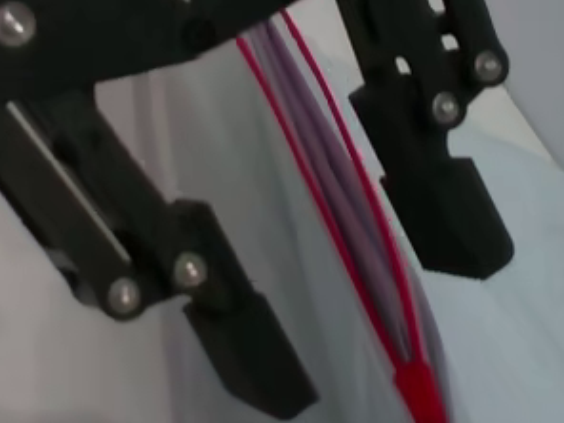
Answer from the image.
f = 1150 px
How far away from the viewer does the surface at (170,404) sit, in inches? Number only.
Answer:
12.1
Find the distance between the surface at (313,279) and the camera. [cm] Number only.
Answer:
35.1
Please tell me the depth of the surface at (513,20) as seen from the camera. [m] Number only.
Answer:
0.471
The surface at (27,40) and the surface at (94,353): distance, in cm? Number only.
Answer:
18.2
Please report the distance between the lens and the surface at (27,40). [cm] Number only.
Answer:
13.1
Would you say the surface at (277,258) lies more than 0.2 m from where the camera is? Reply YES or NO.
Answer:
YES
